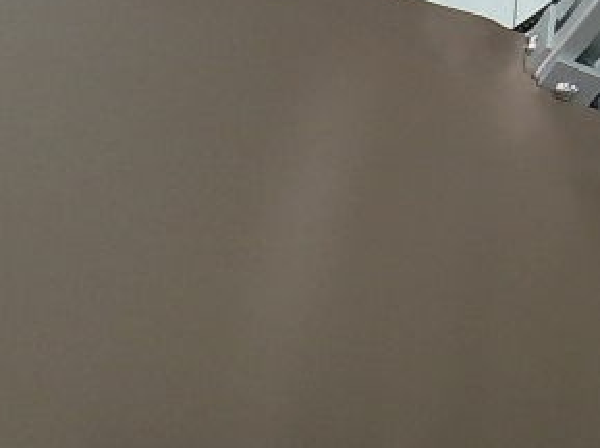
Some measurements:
### Checking: how far is the point at (389, 84) from my camera right now?
Relative to the camera, the point at (389, 84) sits at a depth of 0.405 meters.

### What's the range from the camera to the point at (291, 117)?
Measured from the camera, the point at (291, 117) is 0.384 meters away.

### please estimate depth for the point at (520, 158)
As far as I can tell, the point at (520, 158) is 0.407 meters from the camera.

### whats closer to the camera the point at (146, 351) or the point at (569, 125)
The point at (146, 351) and the point at (569, 125) differ in depth, and the closer of them is the point at (146, 351).

### How much is the distance from the point at (389, 84) to the point at (210, 185)?
Straight-line distance, the point at (389, 84) to the point at (210, 185): 0.095 meters.

### Roughly how far is the point at (146, 351) from the point at (520, 158) in the actual scene?
Between the point at (146, 351) and the point at (520, 158), the distance is 0.180 meters.

### Give me the range from the camera to the point at (210, 185).
The camera is separated from the point at (210, 185) by 0.359 meters.

